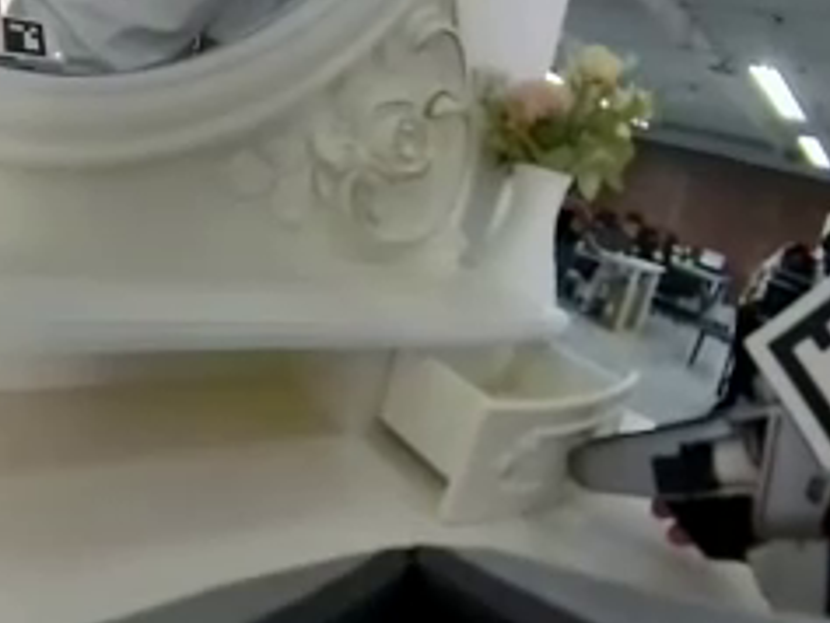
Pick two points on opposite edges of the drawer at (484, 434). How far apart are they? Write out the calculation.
True size ≈ 13.4 cm
Edge pixels: (399, 444), (619, 419)
Size in pixels = √((619 - 399)² + (444 - 419)²) = 221 px
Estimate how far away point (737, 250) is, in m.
4.746
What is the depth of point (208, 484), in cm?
25.5
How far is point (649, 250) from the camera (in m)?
4.901
